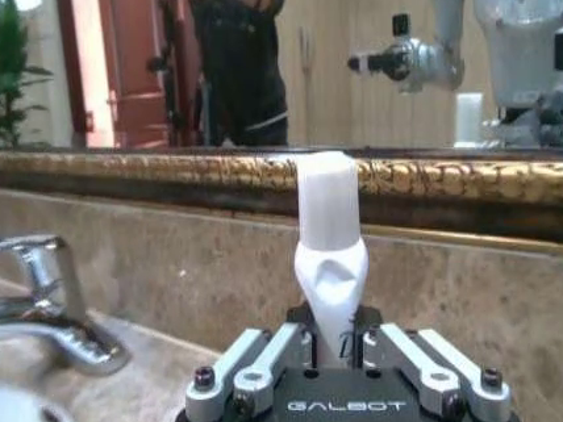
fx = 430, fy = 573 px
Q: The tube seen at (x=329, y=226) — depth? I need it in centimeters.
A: 19.6cm
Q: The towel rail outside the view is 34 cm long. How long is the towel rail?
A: The towel rail is 34 cm long.
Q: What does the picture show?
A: A robot gripper is at a white capped container in front of a mirror with an ornate gold-and-dark frame, with a chrome faucet on the left.
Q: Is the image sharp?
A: No, the image is rather soft and slightly blurry.
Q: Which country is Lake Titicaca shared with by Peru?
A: Bolivia
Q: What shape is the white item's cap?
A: Roughly cylindrical, slightly tapered
